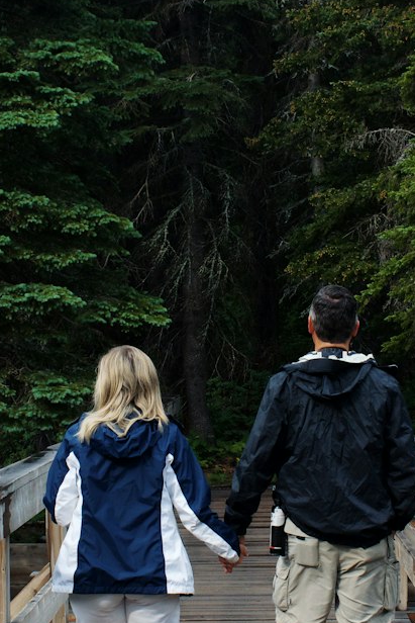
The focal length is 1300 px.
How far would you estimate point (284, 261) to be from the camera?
2508 cm

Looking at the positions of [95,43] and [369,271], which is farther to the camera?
[369,271]

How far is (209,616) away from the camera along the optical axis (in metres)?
9.04

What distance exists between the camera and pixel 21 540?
18.1 meters

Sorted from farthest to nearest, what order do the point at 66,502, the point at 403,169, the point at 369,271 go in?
the point at 369,271, the point at 403,169, the point at 66,502

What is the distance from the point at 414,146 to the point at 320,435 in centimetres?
1076

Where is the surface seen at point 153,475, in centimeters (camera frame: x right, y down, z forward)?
(-20, 60, 473)

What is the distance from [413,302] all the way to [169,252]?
829 centimetres

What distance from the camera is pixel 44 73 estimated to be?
15770 mm

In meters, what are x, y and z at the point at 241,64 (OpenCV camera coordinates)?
(0.64, -4.58, 24.61)

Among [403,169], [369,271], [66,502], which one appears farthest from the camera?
[369,271]

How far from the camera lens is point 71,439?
4.78m

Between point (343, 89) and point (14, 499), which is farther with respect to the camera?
point (343, 89)

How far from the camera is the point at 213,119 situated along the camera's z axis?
21269 millimetres

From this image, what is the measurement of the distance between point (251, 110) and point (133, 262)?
4.03 meters

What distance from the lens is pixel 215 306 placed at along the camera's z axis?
22019 mm

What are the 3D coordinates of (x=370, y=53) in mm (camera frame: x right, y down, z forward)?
(2545, -4017, 20638)

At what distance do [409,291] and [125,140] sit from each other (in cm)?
543

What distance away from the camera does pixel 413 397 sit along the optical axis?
2373cm

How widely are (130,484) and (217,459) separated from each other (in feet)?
54.4

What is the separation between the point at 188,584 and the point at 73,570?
1.38 feet

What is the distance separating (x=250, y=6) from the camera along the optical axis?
22.2 meters
